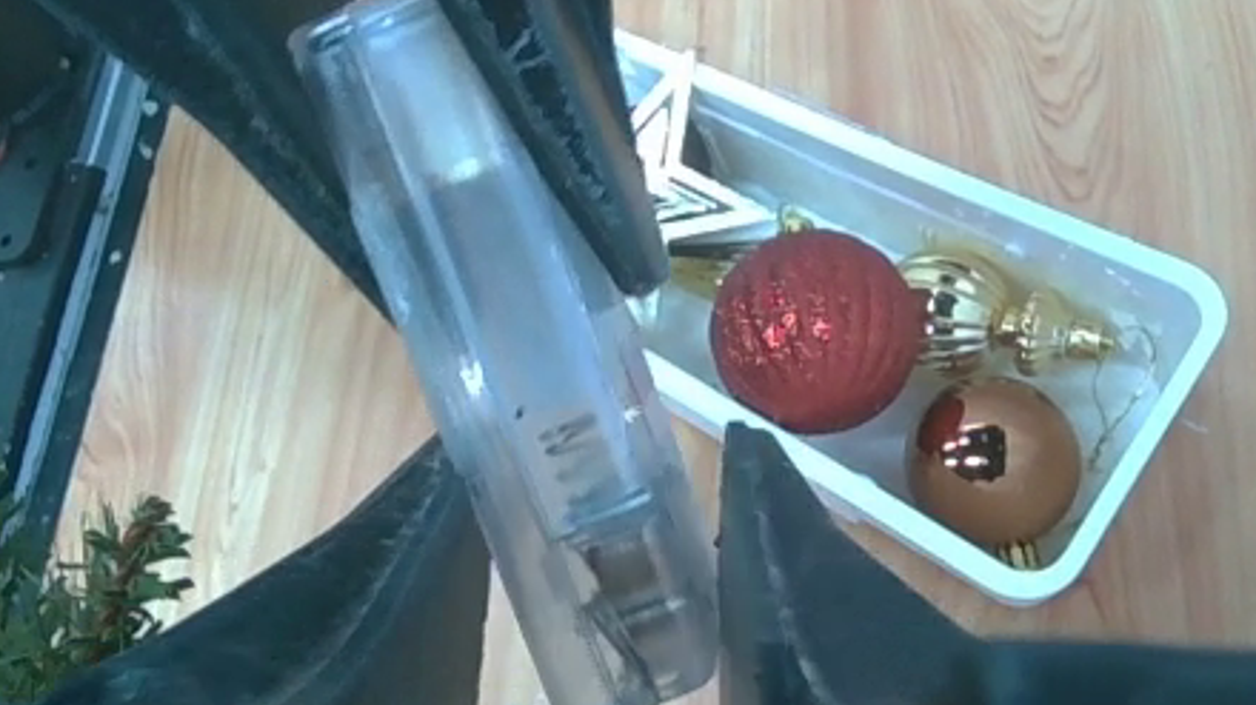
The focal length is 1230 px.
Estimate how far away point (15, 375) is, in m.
0.52
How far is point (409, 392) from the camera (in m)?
0.45
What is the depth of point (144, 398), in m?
0.49
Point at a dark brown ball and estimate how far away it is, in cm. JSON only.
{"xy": [997, 455], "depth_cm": 32.8}
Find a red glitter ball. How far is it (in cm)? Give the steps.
Position in the image: (820, 312)
Edges: (712, 332), (920, 332)
Span in the image = 920 - 712 = 208 px
True span ≈ 5.6 cm
Distance = focal length * true span / span in the image = 1230 * 5.6 / 208 = 33.1 cm
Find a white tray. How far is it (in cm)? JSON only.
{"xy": [794, 155], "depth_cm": 38.6}
